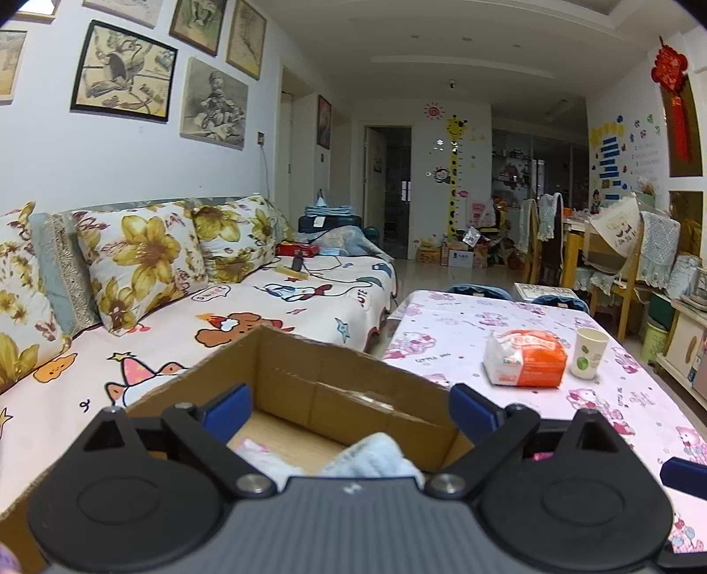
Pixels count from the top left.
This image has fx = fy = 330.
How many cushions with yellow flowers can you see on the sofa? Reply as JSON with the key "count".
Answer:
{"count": 3}
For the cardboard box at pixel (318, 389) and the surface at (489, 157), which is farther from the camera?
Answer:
the surface at (489, 157)
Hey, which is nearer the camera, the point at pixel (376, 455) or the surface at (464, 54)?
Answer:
the point at pixel (376, 455)
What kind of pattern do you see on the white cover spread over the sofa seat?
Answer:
It has colorful cartoon characters printed on it.
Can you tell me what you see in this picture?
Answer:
I see a living room with an open cardboard box in front of my gripper, a long sofa with cushions on the left, and a cloth-covered table on the right holding an orange and white pack and a cup.
